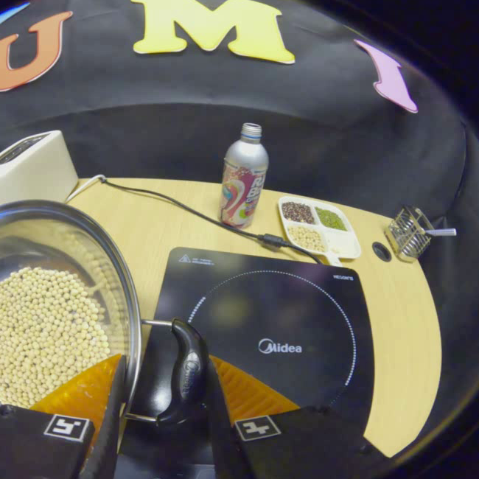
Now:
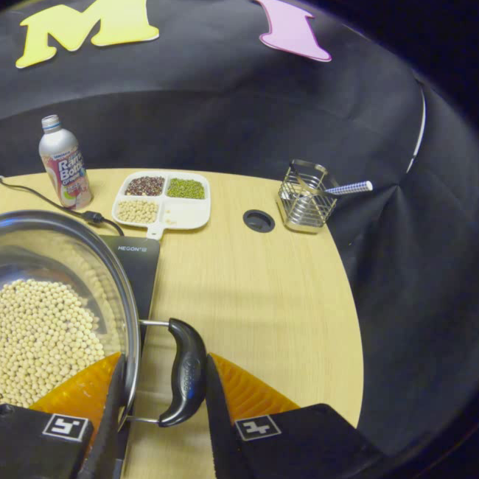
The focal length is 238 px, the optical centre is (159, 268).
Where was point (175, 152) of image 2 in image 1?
[295, 176]
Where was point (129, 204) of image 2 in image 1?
[296, 230]
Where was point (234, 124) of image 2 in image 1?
[345, 160]
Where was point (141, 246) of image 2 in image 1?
[348, 275]
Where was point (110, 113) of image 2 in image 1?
hidden
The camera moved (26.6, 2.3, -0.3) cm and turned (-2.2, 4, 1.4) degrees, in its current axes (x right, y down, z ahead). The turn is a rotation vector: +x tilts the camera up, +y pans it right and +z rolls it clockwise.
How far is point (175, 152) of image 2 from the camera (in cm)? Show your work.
Match in image 1: (295, 176)
Lens distortion: too large to triangulate
Depth by eye ≈ 50.5 cm
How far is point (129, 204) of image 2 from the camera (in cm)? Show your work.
Match in image 1: (296, 230)
Lens distortion: too large to triangulate
Depth by eye ≈ 37.5 cm
